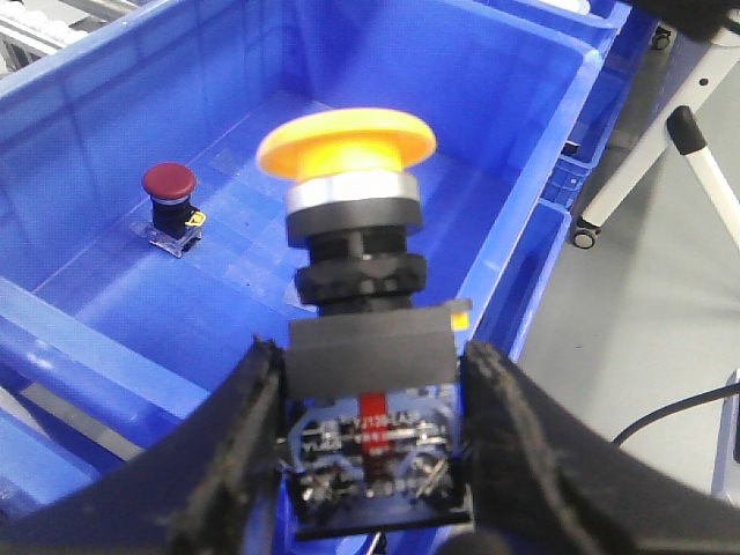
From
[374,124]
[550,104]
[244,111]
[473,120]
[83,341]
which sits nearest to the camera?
[374,124]

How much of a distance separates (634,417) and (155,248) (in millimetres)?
1023

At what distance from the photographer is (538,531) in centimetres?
7.5

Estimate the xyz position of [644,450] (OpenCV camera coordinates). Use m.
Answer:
(0.519, 0.377, 1.084)

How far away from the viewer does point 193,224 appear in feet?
1.524

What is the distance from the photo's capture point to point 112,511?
2.41 inches

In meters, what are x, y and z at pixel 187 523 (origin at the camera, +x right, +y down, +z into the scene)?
(-0.019, 0.029, 0.061)

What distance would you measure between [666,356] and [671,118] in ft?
1.676

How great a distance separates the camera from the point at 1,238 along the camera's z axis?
1.278 ft

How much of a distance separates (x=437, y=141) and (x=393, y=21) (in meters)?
0.129

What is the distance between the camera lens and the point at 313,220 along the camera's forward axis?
108mm

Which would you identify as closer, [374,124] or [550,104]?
[374,124]

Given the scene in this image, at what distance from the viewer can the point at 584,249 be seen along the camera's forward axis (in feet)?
4.827

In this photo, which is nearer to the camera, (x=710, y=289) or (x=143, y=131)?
(x=143, y=131)

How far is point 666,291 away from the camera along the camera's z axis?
137.4 centimetres

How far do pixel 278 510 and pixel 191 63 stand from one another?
44.9cm

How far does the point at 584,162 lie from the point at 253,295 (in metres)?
1.047

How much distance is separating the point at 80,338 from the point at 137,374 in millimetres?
32

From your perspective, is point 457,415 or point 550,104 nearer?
point 457,415

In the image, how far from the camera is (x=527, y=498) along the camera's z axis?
0.259 feet

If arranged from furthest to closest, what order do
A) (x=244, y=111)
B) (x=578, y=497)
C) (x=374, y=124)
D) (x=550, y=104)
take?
(x=244, y=111), (x=550, y=104), (x=374, y=124), (x=578, y=497)

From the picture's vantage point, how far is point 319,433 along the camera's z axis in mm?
106

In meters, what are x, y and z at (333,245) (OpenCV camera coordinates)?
(-0.007, -0.001, 0.110)
